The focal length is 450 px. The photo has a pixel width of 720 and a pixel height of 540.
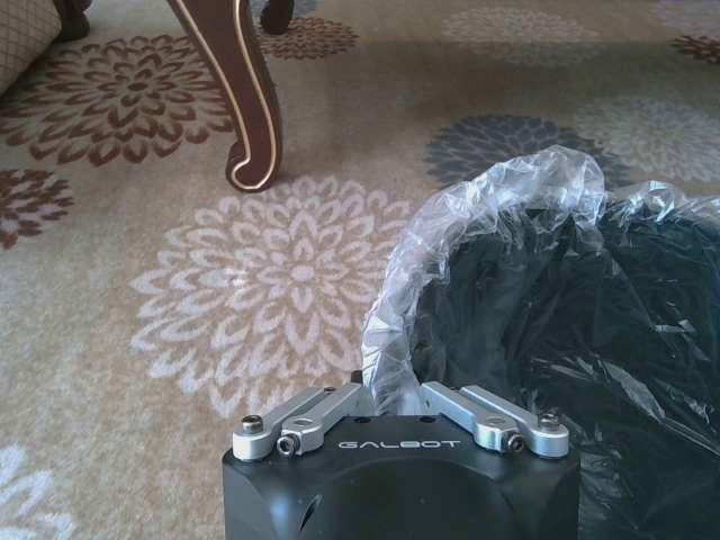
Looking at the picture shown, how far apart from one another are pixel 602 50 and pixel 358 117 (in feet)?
2.58

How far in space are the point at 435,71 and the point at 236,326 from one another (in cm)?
83.8

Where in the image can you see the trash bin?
(631,339)

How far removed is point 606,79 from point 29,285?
1266 mm

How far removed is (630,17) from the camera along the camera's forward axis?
1.40 m

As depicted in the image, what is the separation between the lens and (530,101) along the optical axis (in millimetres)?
994

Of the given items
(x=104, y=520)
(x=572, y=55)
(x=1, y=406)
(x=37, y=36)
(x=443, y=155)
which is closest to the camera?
(x=104, y=520)

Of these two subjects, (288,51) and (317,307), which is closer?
(317,307)

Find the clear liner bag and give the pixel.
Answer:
(471, 225)

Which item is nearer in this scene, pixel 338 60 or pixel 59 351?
pixel 59 351

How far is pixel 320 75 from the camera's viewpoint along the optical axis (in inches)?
41.13

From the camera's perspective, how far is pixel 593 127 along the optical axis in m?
0.93

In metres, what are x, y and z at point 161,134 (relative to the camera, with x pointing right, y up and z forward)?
(-0.388, 0.275, 0.853)

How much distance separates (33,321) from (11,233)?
0.19m

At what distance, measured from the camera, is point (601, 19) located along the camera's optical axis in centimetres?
137.1

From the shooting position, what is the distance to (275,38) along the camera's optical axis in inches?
46.62

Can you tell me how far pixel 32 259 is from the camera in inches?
24.71

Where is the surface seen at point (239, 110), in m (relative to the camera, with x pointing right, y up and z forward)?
(-0.179, 0.241, 0.643)

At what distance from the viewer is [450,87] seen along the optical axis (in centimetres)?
102.8
